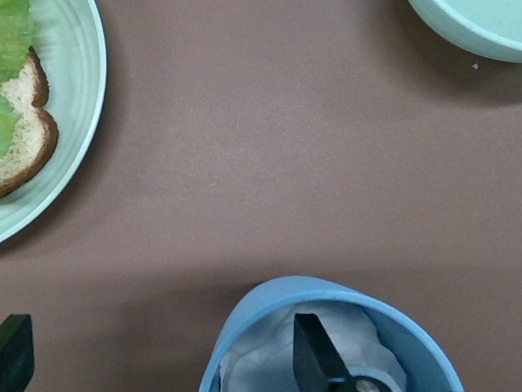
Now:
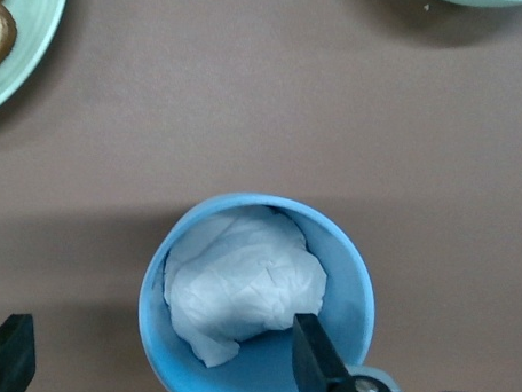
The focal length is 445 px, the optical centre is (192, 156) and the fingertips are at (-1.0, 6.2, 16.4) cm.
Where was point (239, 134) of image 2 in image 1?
[289, 217]
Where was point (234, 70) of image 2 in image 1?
[277, 151]
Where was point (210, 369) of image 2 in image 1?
out of view
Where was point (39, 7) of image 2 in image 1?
[79, 107]
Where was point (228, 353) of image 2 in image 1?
out of view
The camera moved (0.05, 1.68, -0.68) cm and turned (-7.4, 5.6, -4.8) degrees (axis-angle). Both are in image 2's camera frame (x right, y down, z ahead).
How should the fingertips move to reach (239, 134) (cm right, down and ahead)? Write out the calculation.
Match in image 1: (289, 217)
Lens distortion: small
Without the rotation = (289, 217) rotated by (7.4, -5.6, 4.8) degrees = (241, 165)
Disparity in y = 165 − 134 = 31 px
Pixels from centre = 165 − 156 = 9 px
Depth = (focal length × move down − pixels from centre × move ahead) ÷ disparity = (445 × 1.68 − 9 × (-0.68)) ÷ 31 = (747.6 − (-6.12)) ÷ 31 = 753.72 ÷ 31 = 24.3 cm
Right of the camera = (x − centre x) × depth ÷ focal length = (239 − 192) × 24.3 ÷ 445 = 2.6 cm
Down from the camera = (y − centre y) × depth ÷ focal length = (134 − 156) × 24.3 ÷ 445 = -1.2 cm
Offset = (right, down, depth) − fingertips = (2.6, -1.2, 24.3) − (-1.0, 6.2, 16.4) = (3.6, -7.4, 7.9) cm
Would closing now pinch that exact spot? no
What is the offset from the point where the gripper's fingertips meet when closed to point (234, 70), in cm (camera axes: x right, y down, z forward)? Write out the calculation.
Match in image 1: (277, 151)
Lens distortion: small
Without the rotation = (277, 151) rotated by (7.4, -5.6, 4.8) degrees = (236, 99)
Disparity in y = 99 − 70 = 29 px
Pixels from centre = 99 − 156 = -57 px
Depth = (focal length × move down − pixels from centre × move ahead) ÷ disparity = (445 × 1.68 − (-57) × (-0.68)) ÷ 29 = (747.6 − 38.76) ÷ 29 = 708.84 ÷ 29 = 24.4 cm
Right of the camera = (x − centre x) × depth ÷ focal length = (234 − 192) × 24.4 ÷ 445 = 2.3 cm
Down from the camera = (y − centre y) × depth ÷ focal length = (70 − 156) × 24.4 ÷ 445 = -4.7 cm
Offset = (right, down, depth) − fingertips = (2.3, -4.7, 24.4) − (-1.0, 6.2, 16.4) = (3.3, -10.9, 8.0) cm
Would closing now pinch that exact spot? no
